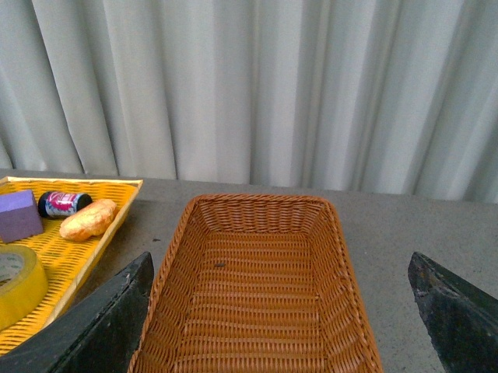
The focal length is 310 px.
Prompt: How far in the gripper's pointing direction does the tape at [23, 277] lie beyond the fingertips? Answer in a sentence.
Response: That'd be 0.206 metres.

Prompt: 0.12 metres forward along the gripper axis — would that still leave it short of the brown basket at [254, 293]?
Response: yep

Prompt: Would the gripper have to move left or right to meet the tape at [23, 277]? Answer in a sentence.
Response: I'd say left.

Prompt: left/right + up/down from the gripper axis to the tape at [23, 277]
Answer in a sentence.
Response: The in-plane displacement from the gripper axis to the tape at [23, 277] amounts to 0.297 metres to the left and 0.223 metres down.

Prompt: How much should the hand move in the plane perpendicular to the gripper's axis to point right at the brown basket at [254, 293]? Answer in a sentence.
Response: Correction is 0.001 metres to the left and 0.261 metres down.

